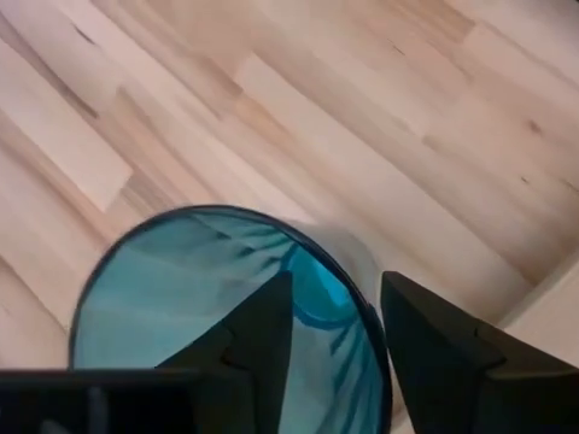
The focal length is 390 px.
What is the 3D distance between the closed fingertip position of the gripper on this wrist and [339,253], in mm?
137

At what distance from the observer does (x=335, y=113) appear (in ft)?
0.803

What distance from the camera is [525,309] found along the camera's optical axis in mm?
178

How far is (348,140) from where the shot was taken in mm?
243

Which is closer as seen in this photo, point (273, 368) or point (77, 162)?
point (273, 368)

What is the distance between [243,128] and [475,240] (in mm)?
163

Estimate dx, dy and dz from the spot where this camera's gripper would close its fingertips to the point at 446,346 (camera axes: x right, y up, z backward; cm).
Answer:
(1.3, -0.4, 4.1)

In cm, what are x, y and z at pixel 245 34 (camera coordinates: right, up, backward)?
(-2.9, 12.3, -26.3)

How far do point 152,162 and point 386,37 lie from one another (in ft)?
0.589

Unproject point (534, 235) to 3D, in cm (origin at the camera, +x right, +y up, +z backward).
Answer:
(13.8, -1.1, -21.2)

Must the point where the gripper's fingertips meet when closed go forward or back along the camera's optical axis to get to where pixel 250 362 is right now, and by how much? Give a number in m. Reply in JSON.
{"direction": "back", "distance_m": 0.049}

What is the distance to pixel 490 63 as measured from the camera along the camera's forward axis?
218mm

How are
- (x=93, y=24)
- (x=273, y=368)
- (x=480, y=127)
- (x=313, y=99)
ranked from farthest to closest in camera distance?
(x=93, y=24) > (x=313, y=99) > (x=480, y=127) > (x=273, y=368)

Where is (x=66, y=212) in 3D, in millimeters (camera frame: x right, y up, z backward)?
(-172, 3, -306)

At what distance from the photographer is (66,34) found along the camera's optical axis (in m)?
0.307

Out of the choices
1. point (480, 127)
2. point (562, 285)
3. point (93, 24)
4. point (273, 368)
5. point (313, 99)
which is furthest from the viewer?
point (93, 24)

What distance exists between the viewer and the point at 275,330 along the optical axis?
7.4 cm

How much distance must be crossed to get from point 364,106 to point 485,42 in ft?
0.252

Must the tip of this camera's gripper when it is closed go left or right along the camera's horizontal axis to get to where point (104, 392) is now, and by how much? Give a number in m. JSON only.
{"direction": "left", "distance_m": 0.032}

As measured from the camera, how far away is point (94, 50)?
0.982 feet

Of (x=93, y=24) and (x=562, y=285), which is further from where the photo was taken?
(x=93, y=24)

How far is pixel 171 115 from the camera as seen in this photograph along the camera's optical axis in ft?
0.917

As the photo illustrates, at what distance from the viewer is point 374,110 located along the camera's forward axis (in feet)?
0.780

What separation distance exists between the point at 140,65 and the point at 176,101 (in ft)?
0.137

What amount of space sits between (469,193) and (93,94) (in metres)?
0.276

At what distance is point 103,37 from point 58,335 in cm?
23.2

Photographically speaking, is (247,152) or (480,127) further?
(247,152)
